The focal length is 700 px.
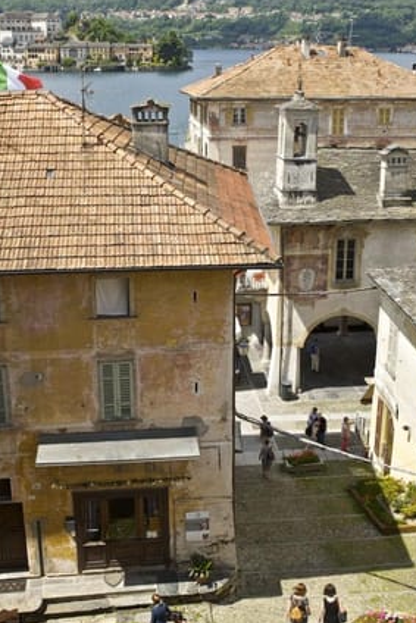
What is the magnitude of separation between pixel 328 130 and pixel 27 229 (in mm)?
39199

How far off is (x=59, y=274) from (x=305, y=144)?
16.6 m

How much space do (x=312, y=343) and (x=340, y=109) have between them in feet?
75.7

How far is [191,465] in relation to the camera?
61.8ft

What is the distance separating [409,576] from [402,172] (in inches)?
680

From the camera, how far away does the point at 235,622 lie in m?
18.3

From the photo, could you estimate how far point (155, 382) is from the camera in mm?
18097

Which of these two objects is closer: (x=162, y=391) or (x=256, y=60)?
(x=162, y=391)

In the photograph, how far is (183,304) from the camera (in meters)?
17.5

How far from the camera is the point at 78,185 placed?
17.6 meters

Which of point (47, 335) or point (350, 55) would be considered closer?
point (47, 335)

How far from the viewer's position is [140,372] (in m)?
18.0

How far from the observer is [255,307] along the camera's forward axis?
3655cm

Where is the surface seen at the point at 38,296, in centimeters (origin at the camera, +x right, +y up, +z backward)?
(-410, 40, -1714)

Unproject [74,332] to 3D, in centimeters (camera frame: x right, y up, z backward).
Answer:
(-330, -50, -1749)

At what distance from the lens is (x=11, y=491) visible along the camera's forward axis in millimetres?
18662

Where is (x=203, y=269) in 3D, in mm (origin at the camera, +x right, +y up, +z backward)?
(-103, 1009, -16629)

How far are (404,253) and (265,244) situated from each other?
43.4 ft

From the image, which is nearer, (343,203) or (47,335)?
(47,335)

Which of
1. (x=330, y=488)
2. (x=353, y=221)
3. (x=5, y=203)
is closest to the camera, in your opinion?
(x=5, y=203)

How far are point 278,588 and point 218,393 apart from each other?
560 centimetres

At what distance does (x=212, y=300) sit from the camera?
1758cm

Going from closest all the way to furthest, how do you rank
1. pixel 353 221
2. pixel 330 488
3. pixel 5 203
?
pixel 5 203 → pixel 330 488 → pixel 353 221
